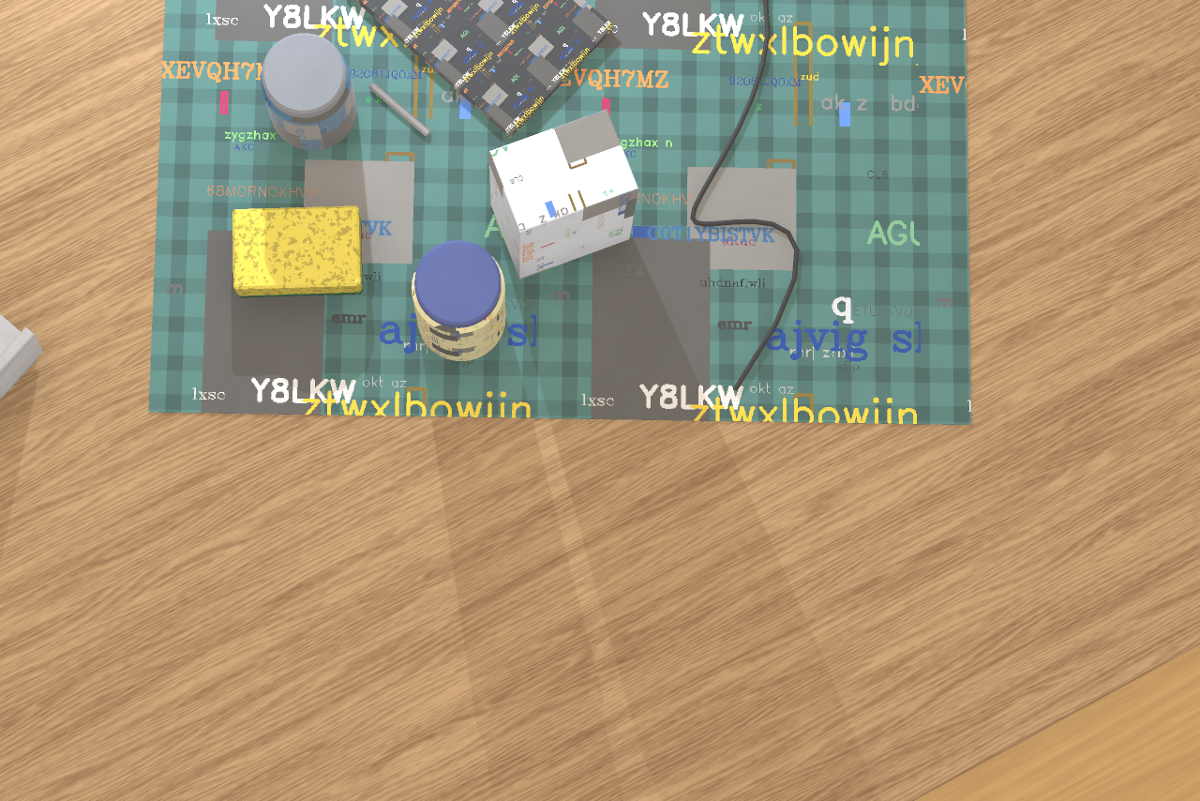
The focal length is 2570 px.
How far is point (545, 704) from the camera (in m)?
1.983
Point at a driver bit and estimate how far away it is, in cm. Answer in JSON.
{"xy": [399, 109], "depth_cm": 205.2}
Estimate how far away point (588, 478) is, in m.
2.014
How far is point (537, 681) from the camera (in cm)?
198.6
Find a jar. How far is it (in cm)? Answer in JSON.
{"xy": [308, 91], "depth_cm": 195.0}
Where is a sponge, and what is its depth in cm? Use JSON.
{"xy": [297, 251], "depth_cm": 200.0}
